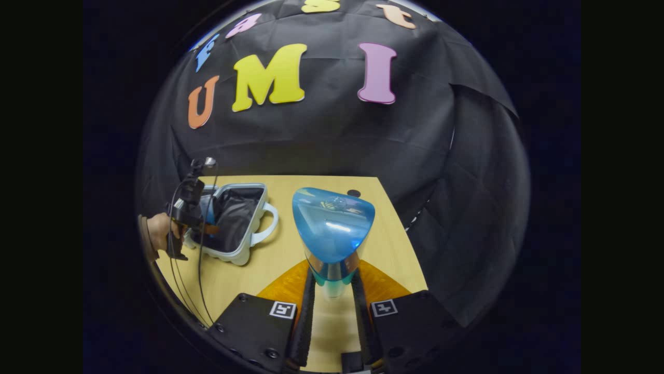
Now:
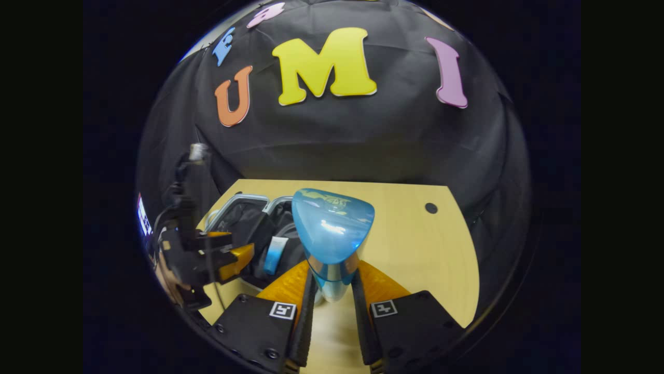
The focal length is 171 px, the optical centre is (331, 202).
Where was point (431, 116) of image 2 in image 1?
[352, 114]
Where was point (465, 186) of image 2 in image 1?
[396, 176]
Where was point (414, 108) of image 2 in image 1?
[339, 110]
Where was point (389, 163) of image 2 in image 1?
[318, 158]
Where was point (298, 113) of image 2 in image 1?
[244, 118]
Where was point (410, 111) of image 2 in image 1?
[335, 112]
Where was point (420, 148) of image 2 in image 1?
[345, 144]
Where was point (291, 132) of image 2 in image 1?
[238, 133]
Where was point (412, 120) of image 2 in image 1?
[337, 120]
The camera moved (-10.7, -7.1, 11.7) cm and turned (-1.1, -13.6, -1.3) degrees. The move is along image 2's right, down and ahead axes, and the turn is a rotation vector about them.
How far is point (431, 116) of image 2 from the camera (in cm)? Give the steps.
Same point in image 1: (352, 114)
Lens distortion: too large to triangulate
Depth by eye: about 47.6 cm
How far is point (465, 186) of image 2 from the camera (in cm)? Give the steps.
Same point in image 1: (396, 176)
Lens distortion: too large to triangulate
Depth by eye: about 63.3 cm
